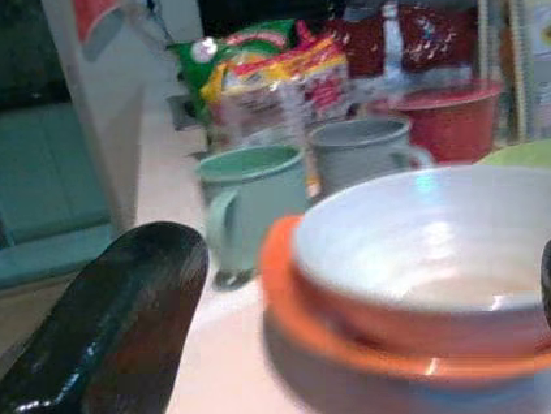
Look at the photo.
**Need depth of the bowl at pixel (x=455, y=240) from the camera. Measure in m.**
0.292 m

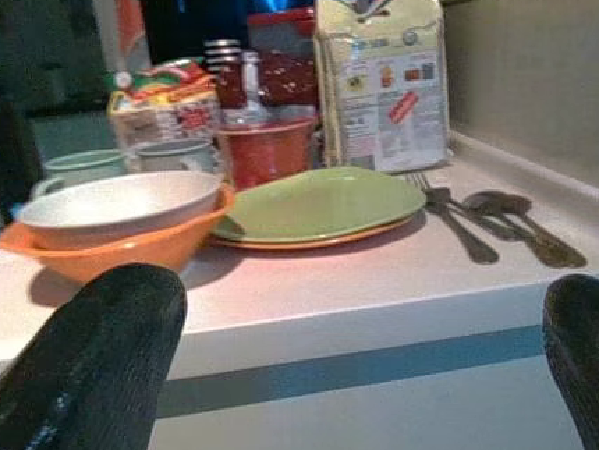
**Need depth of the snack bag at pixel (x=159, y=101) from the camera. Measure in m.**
0.778 m

